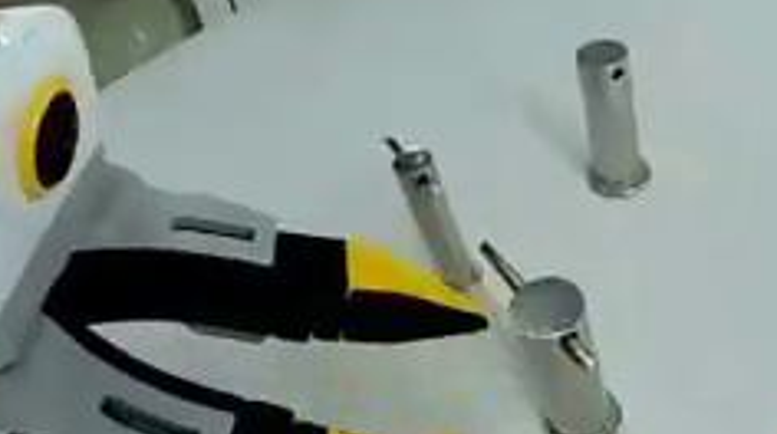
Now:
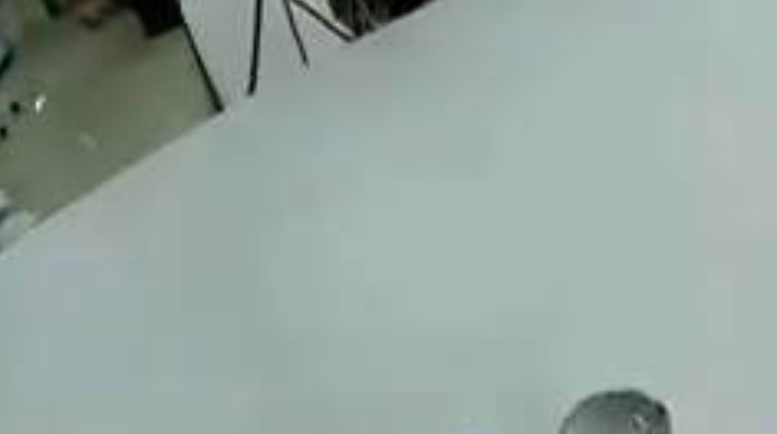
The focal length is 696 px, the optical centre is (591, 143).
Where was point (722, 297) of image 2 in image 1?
[664, 65]
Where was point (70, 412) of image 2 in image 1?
[204, 169]
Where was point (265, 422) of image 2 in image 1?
[372, 145]
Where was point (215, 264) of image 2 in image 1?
[314, 71]
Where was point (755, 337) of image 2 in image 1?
[683, 83]
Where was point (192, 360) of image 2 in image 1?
[307, 123]
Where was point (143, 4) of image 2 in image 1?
out of view
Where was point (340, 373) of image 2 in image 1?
[423, 114]
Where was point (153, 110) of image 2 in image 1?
[132, 43]
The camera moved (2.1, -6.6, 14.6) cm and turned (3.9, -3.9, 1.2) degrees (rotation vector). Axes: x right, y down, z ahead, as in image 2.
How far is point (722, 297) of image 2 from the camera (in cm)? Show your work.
Match in image 1: (664, 65)
Lens distortion: small
With the camera's turn undone = (664, 65) rotated by (-3.9, 3.9, -1.2) degrees = (711, 110)
Parallax in y = 110 - 297 = -187 px
Pixels from centre = 110 - 143 = -33 px
Depth = (focal length · move down - pixels from centre · move ahead) / parallax = (696 · (-6.6) - (-33) · 14.6) / (-187) = (-4593.6 - (-481.8)) / (-187) = -4111.8 / (-187) = 22.0 cm
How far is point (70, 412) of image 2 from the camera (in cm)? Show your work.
Match in image 1: (204, 169)
Lens distortion: too large to triangulate
Depth by eye ≈ 20.4 cm
